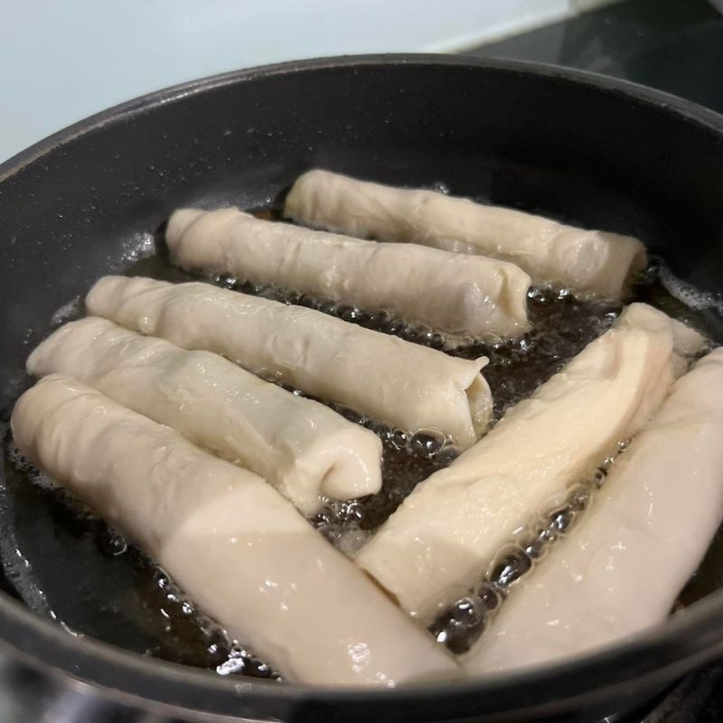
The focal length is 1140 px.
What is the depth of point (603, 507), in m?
0.26
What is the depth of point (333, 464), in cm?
27.5
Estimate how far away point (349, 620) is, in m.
0.24
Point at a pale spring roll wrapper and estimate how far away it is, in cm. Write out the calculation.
Pixel: (225, 541)
Edges: (23, 397), (453, 675)
Size in the image = sqrt((453 - 23)^2 + (675 - 397)^2) = 512 px
True size ≈ 11.5 cm
Distance from the camera = focal length * true size / size in the image = 1140 * 11.5 / 512 = 25.6 cm
